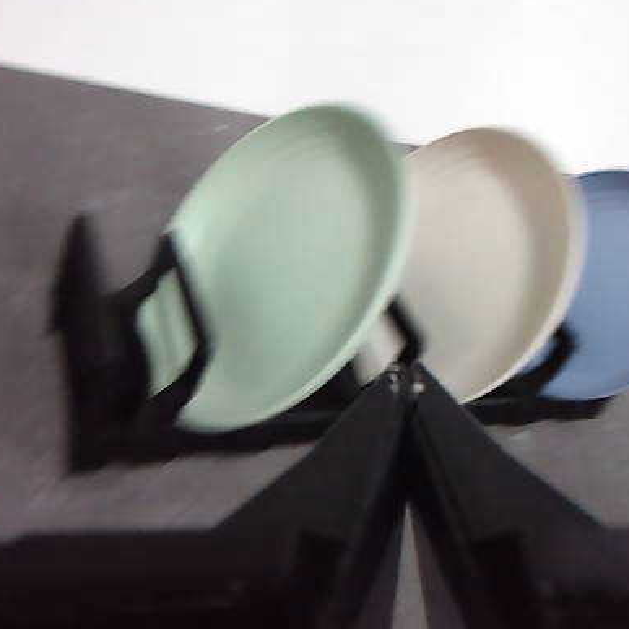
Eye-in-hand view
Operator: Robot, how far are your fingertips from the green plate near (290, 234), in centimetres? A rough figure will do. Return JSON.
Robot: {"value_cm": 33}
